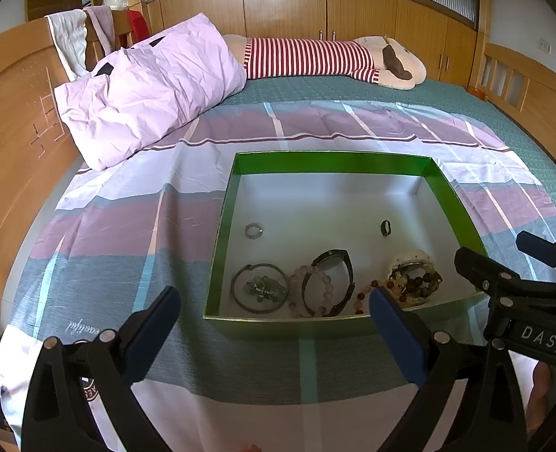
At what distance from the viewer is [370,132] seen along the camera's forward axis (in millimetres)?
459

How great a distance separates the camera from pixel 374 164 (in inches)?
11.22

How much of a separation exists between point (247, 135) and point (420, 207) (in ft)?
1.157

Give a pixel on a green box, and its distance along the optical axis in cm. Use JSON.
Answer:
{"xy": [460, 208], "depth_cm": 21.6}

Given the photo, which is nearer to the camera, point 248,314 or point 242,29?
point 248,314

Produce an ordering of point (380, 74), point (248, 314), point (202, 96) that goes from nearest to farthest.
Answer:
point (248, 314), point (202, 96), point (380, 74)

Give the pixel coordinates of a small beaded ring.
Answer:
[254, 231]

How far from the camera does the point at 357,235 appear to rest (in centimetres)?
28.2

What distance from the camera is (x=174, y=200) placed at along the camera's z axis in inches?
12.83

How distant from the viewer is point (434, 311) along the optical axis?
0.162 m

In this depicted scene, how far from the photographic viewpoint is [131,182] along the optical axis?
373mm

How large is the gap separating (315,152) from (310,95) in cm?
45.0

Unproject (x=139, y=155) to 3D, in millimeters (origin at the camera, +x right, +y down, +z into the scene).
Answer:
(-299, -151, 424)

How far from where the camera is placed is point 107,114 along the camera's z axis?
0.388 meters

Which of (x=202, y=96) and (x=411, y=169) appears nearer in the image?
(x=411, y=169)

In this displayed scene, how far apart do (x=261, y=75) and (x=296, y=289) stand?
81.4 cm

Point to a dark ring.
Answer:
(386, 228)

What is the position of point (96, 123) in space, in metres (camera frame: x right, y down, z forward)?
(-0.413, -0.231, 0.373)

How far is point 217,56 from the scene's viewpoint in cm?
51.8

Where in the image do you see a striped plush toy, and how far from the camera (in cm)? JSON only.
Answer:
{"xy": [312, 58], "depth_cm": 71.7}

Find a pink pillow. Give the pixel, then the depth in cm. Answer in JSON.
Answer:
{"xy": [149, 94], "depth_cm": 40.8}

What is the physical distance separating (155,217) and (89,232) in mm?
135

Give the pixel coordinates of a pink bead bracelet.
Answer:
(318, 284)
